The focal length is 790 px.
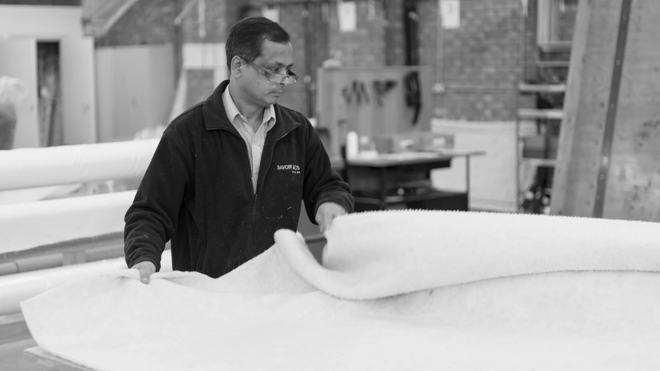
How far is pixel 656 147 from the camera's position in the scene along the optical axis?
3699 millimetres

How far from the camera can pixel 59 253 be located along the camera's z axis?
340cm

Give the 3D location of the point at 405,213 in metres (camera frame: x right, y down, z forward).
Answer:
(0.18, 0.07, 1.84)

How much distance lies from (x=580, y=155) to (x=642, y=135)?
1.08 ft

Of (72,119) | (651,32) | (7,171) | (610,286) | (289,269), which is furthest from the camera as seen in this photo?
(72,119)

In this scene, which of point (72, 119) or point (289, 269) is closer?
point (289, 269)

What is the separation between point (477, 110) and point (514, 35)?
0.93 metres

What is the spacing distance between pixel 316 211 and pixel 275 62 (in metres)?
0.42

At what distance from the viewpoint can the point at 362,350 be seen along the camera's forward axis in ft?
4.99

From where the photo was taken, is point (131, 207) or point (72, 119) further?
point (72, 119)

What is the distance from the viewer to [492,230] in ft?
5.61

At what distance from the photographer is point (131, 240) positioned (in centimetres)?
189

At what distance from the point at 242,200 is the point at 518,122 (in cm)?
664

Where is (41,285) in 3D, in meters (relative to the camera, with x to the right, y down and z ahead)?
(-1.12, 0.39, 3.06)

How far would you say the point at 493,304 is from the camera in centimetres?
166

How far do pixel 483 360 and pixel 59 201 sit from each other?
7.87ft

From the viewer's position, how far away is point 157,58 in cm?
1055

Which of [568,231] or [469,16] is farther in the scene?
[469,16]

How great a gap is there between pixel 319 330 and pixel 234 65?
802 millimetres

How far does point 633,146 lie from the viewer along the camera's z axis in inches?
148

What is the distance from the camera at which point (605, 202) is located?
3.91 meters

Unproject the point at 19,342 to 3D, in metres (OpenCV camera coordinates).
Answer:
(-1.03, 0.52, 2.62)

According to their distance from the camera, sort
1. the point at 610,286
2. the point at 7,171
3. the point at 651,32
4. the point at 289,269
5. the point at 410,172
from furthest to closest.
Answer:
1. the point at 410,172
2. the point at 651,32
3. the point at 7,171
4. the point at 289,269
5. the point at 610,286
